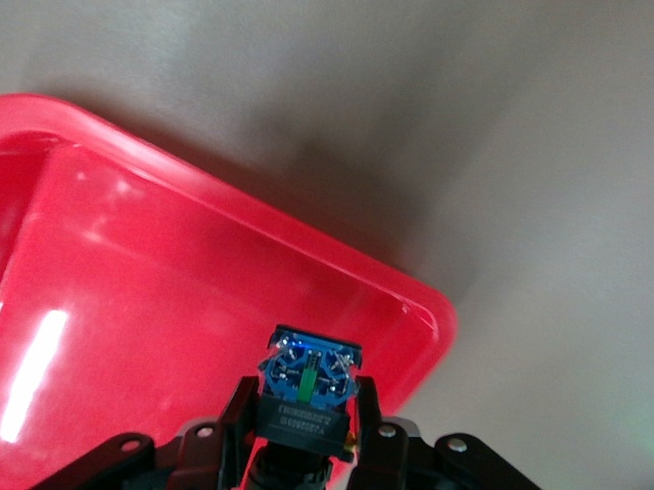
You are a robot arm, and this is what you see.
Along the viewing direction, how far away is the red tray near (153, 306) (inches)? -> approximately 9.0 in
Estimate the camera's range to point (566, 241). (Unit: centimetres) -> approximately 25.3 cm
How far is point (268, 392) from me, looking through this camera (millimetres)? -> approximately 139 mm
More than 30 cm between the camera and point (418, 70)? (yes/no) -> no
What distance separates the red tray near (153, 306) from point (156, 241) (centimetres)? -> approximately 4.2 cm
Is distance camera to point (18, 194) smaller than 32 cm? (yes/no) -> yes
